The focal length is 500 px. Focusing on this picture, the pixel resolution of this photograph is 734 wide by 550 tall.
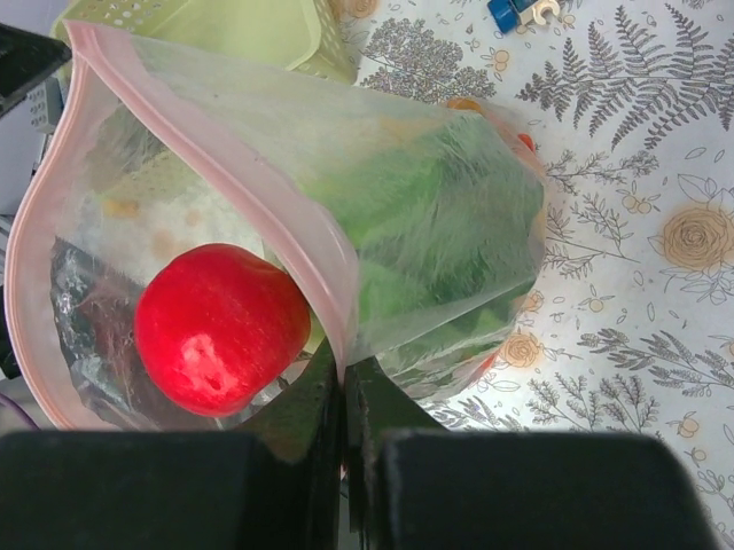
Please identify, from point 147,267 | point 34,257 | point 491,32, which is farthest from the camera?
point 491,32

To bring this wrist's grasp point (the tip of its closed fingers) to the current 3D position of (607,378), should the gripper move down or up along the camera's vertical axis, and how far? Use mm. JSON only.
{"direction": "down", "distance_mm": 56}

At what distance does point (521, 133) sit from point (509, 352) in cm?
17.1

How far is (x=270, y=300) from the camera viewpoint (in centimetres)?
17.6

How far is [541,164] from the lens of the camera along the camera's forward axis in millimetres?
384

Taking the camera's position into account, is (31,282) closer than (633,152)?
Yes

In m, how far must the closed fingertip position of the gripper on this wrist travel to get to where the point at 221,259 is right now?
0.06

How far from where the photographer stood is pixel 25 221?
6.13 inches

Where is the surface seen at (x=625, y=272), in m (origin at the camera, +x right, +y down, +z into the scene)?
(0.185, -0.002, 0.360)

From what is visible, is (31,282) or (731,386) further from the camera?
(731,386)

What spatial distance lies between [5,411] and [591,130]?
32.26 inches

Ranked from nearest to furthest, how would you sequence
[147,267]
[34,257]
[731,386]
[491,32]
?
[34,257], [147,267], [731,386], [491,32]

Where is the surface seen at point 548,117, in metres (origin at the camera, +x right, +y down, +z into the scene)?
(0.138, -0.120, 0.382)

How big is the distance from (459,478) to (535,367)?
38.0 cm

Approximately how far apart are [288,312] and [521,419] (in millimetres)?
277

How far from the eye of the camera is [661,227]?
351 millimetres

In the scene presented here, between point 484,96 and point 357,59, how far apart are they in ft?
0.41

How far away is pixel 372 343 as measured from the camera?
125 mm

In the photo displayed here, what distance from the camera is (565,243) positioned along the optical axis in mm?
377

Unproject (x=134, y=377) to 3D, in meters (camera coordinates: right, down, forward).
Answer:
(-0.089, 0.039, 0.186)

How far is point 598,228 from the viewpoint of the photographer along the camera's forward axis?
0.37m

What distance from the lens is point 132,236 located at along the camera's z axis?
18.2cm

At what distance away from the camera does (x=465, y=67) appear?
41.0 centimetres

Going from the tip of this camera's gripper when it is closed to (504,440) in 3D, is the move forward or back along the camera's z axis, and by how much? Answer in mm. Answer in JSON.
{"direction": "back", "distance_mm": 116}

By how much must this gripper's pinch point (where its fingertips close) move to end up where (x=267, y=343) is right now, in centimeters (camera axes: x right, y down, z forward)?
(-2.8, 0.4, 2.4)

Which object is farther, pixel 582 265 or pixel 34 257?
pixel 582 265
